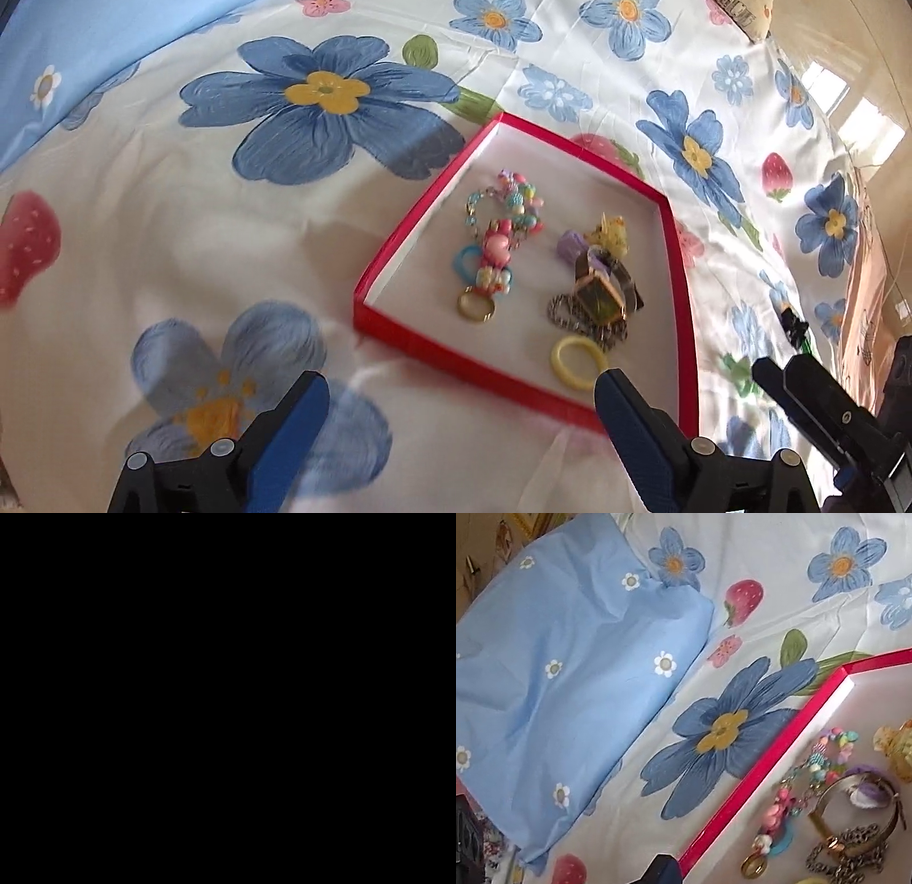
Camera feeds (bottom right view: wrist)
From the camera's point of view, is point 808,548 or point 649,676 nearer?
point 808,548

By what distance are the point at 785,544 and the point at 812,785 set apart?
48.1cm

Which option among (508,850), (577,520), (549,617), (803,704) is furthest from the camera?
(577,520)

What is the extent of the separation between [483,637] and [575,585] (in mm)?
269

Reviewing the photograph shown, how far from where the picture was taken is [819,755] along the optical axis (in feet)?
0.985

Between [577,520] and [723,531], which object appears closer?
[723,531]

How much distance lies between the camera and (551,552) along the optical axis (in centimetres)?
93.9

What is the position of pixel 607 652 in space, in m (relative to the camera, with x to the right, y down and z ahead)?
(-0.167, -0.102, 0.803)

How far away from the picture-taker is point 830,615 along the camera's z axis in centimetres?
49.9

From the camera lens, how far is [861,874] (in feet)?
0.595

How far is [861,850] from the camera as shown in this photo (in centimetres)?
18.3

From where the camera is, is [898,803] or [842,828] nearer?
[898,803]

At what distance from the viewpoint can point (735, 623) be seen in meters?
0.749

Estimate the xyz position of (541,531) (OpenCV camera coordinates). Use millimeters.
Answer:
(-699, -771, 1548)

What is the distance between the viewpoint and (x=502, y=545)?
6.252 feet

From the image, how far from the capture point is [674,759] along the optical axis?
0.541 metres

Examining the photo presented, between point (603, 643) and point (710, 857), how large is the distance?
0.631 metres

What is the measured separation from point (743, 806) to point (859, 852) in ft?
0.503

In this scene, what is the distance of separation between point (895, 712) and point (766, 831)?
0.500ft

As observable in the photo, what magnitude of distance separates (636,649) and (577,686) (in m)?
0.143

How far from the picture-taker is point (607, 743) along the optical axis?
0.691 meters

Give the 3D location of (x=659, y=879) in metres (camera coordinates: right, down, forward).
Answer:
(-0.009, 0.049, 0.097)

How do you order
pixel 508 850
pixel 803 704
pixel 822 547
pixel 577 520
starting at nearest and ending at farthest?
pixel 803 704, pixel 822 547, pixel 508 850, pixel 577 520
